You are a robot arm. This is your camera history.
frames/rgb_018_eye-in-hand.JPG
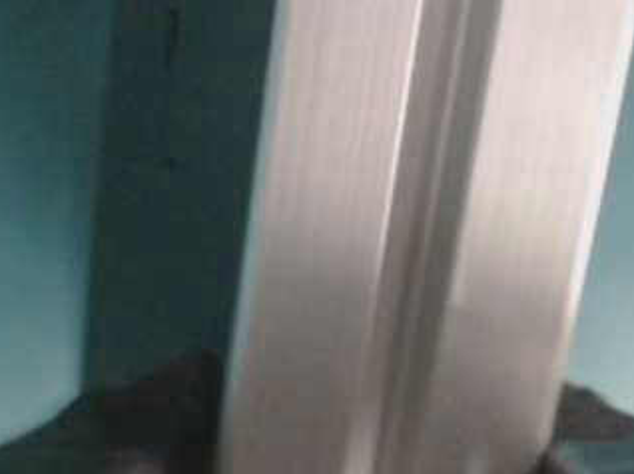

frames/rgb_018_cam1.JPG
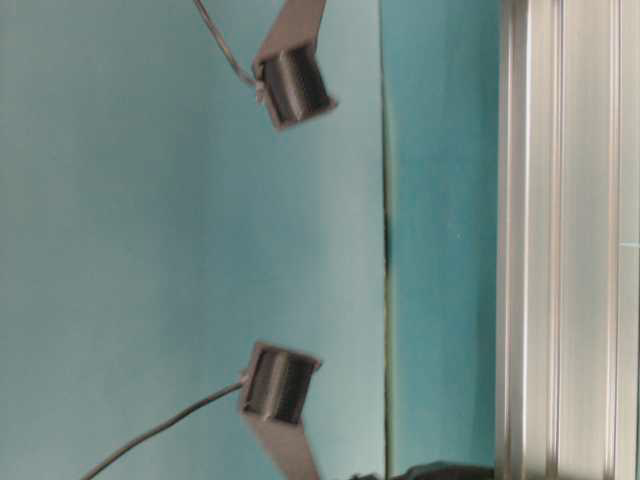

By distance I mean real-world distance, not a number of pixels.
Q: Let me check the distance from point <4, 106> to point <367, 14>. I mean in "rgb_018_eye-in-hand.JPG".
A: 7 centimeters
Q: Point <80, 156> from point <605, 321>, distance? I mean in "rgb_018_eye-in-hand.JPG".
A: 7 centimeters
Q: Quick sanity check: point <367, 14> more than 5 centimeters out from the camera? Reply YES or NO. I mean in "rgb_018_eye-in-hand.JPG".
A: YES
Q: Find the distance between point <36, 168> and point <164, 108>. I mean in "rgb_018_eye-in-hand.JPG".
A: 2 centimeters
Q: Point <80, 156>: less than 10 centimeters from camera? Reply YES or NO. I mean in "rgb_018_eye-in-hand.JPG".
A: NO
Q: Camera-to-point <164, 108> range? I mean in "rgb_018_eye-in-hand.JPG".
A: 16 centimeters
